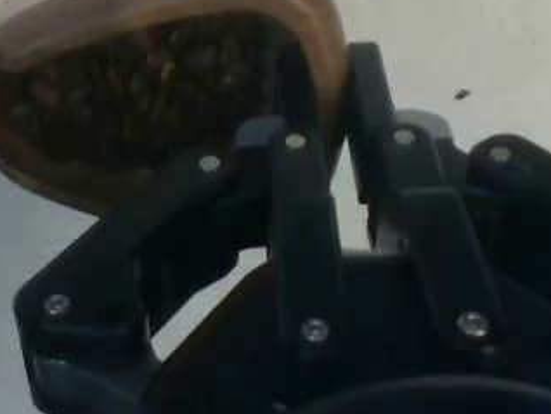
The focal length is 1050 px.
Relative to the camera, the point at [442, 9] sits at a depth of 41.3 centimeters.
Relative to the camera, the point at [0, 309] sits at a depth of 44.2 centimeters.
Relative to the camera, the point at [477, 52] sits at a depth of 42.5 centimeters.
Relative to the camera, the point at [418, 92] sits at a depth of 42.9 centimeters.
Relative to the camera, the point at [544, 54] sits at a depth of 43.2 centimeters.
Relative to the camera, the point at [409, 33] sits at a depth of 41.5 centimeters.
